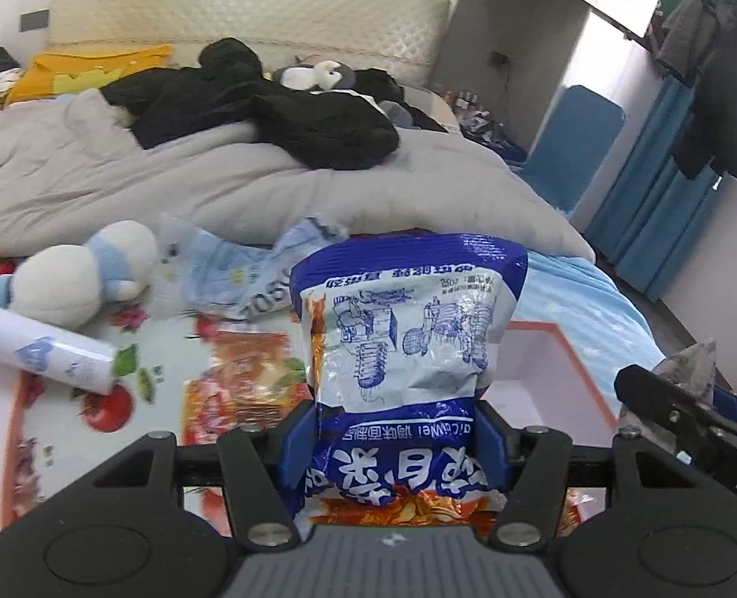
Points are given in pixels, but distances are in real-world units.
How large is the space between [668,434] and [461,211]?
0.722m

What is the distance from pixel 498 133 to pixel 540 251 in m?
1.232

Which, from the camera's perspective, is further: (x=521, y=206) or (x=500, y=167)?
(x=500, y=167)

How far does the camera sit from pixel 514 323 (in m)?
0.509

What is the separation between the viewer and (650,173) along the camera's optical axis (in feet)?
6.081

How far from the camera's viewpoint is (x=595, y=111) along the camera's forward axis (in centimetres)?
143.8

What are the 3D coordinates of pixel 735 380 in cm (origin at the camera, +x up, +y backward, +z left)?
(-41.1, -153.1, -188.5)

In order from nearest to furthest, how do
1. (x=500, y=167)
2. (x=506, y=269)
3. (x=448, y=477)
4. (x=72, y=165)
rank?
(x=448, y=477) → (x=506, y=269) → (x=72, y=165) → (x=500, y=167)

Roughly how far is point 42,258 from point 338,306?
46.4cm

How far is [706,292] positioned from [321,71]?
212.9 centimetres

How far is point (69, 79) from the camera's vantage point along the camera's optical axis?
1.063 metres

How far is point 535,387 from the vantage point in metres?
0.554

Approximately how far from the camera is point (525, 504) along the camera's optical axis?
0.066 m

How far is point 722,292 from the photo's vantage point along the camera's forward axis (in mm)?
1606

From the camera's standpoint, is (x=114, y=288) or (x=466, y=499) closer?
(x=466, y=499)

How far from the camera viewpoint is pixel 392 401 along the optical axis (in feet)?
0.439

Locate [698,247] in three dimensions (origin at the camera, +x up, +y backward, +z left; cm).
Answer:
(29.5, -173.4, -174.6)

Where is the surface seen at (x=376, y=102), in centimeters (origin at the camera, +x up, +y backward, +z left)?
(67.9, -135.2, -1.8)

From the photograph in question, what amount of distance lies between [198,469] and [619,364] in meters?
0.770

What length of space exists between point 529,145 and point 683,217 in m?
0.916

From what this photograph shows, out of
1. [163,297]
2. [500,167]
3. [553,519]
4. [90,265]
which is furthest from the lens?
[500,167]

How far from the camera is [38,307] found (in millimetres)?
377
